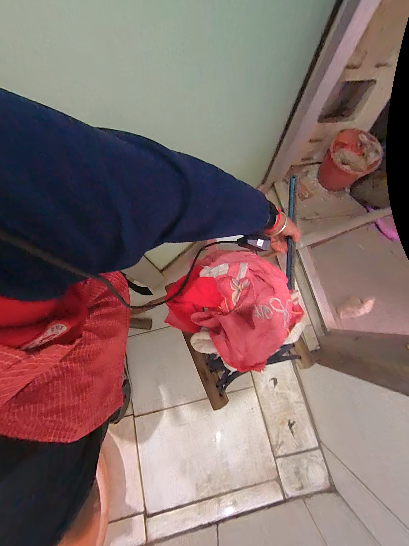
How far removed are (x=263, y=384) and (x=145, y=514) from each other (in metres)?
0.485

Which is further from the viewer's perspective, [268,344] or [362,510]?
[362,510]

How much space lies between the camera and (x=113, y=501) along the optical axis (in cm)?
54.6

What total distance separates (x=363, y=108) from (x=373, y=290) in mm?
709

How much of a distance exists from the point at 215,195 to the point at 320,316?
1.970ft

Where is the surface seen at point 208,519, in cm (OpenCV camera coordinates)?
(1.0, 68.0, 53.4)

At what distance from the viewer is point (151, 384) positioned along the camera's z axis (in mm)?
640

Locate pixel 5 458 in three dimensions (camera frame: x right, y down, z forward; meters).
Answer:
(-0.282, 0.262, 0.274)

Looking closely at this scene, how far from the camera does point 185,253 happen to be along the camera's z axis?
64.7 centimetres

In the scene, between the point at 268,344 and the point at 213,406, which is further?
the point at 213,406

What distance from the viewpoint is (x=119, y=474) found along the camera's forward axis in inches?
22.45

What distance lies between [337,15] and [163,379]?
3.031ft

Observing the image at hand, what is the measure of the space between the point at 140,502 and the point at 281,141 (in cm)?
110.3

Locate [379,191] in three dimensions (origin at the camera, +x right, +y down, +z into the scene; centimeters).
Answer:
(72.1, -33.6, 79.9)

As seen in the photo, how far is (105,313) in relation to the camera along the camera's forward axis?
0.340m

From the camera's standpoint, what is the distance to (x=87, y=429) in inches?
11.10

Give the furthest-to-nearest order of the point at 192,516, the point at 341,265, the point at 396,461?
the point at 341,265 → the point at 192,516 → the point at 396,461

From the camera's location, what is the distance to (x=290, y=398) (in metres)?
0.603

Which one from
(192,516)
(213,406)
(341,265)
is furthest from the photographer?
(341,265)

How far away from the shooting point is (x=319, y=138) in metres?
0.819

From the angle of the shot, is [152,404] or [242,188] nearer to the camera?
[242,188]

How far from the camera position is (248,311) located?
1.090ft

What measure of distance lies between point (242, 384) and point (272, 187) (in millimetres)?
719
